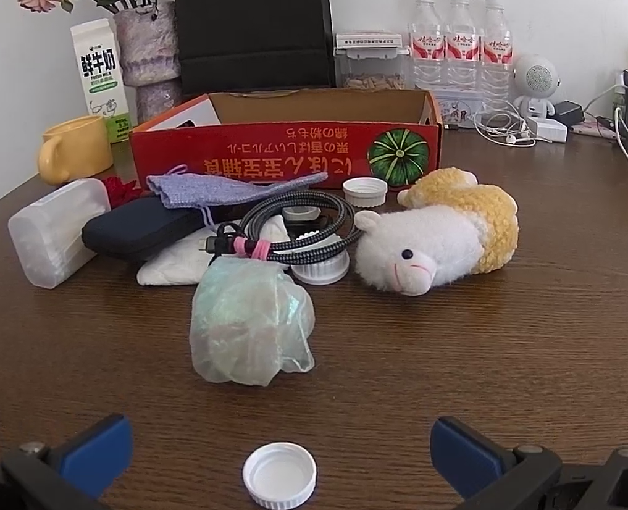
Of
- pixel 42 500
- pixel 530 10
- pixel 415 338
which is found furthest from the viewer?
pixel 530 10

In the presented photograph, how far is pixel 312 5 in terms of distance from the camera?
65.4 centimetres

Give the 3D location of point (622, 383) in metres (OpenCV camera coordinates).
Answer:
(0.177, 0.066, 0.211)

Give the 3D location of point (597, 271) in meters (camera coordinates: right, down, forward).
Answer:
(0.224, 0.007, 0.313)

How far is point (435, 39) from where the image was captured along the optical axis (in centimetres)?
71.4

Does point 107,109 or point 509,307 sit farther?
point 107,109

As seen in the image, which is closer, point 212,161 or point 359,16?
point 212,161

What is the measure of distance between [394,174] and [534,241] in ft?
0.491

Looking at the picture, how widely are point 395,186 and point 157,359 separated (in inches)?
11.43

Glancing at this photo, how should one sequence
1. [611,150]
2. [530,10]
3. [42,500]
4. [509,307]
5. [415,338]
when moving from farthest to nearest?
[530,10] > [611,150] > [509,307] > [415,338] > [42,500]

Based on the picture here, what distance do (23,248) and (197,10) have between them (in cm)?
55.6

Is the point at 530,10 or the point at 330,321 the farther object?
the point at 530,10

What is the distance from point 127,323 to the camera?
0.283 metres

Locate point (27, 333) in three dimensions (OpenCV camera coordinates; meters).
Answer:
(-0.204, 0.051, 0.278)

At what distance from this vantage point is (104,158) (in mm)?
600

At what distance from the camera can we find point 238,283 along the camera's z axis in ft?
0.691

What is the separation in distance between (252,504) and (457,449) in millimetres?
104

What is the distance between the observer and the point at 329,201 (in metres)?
0.355

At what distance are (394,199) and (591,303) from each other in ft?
0.701

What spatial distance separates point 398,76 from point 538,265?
1.578 feet

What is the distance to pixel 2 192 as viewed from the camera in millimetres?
1036

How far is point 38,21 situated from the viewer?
80.6 centimetres

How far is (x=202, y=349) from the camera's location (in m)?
0.210
